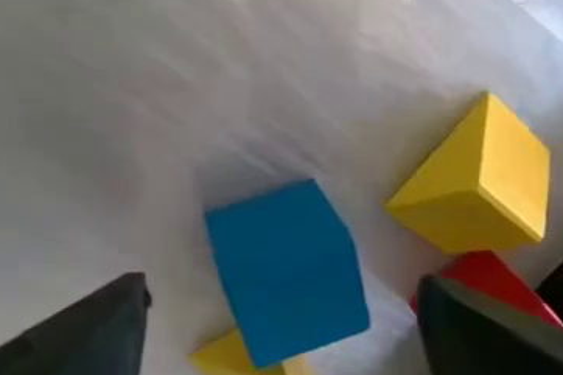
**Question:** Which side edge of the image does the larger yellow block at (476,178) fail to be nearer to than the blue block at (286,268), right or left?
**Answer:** Left.

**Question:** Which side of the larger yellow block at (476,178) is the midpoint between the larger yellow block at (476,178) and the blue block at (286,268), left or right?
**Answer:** Left.

